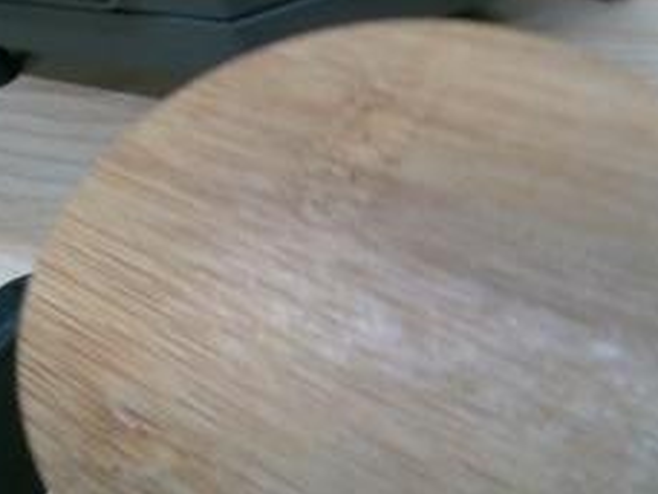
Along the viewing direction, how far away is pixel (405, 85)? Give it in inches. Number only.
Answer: 2.8
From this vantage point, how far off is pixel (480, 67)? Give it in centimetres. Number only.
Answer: 7.0
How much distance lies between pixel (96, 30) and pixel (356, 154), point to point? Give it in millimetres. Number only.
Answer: 162
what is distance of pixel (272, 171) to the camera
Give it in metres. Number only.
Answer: 0.066
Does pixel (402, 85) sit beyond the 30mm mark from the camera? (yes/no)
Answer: yes
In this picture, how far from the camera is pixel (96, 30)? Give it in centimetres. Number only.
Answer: 19.6
